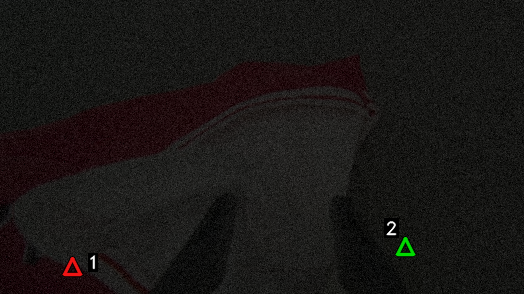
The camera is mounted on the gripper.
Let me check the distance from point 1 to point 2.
about 159 mm

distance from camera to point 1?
about 146 mm

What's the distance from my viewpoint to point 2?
about 124 mm

